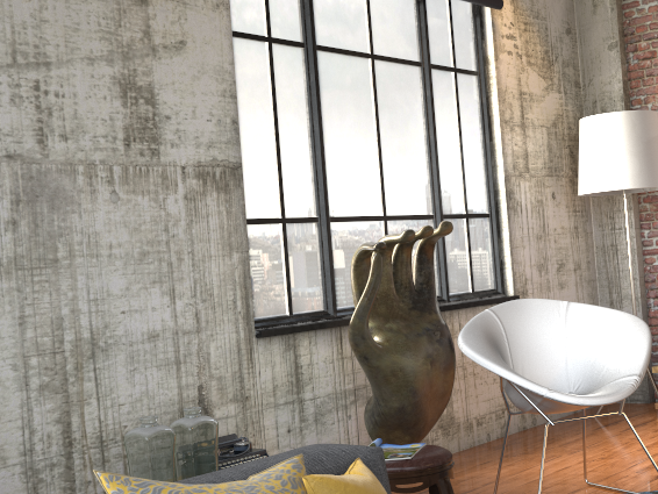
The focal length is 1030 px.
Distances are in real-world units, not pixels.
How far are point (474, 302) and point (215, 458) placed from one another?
2.82 meters

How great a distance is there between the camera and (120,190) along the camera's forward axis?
16.5 ft

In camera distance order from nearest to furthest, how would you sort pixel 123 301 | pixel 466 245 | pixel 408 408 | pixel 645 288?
pixel 123 301 < pixel 408 408 < pixel 466 245 < pixel 645 288

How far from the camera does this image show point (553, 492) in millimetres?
5378

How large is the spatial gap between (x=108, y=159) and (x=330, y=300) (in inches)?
66.9

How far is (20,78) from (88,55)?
0.38 m

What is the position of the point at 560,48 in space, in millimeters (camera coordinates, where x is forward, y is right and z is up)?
(8130, 1860, 1599)

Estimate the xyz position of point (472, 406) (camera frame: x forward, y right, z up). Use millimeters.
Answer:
(6927, 972, -1079)

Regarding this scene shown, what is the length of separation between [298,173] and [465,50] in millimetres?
2008

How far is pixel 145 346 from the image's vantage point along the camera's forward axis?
5059mm

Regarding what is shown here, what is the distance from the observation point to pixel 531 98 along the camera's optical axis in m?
7.75

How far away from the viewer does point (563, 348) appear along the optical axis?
5.36 meters

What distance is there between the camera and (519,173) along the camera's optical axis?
7549mm

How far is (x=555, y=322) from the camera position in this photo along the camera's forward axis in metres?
5.38

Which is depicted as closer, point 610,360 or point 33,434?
point 33,434

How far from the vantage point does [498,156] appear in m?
7.43

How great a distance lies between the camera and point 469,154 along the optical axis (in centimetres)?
729

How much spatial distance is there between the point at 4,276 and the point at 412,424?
2247mm

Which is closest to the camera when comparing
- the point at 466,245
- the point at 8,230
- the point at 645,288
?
the point at 8,230

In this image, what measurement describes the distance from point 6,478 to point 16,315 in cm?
69

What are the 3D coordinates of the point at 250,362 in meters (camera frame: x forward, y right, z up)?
(5.53, -0.41, -0.61)

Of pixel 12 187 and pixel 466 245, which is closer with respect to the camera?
pixel 12 187

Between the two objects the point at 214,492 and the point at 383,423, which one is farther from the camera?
the point at 383,423
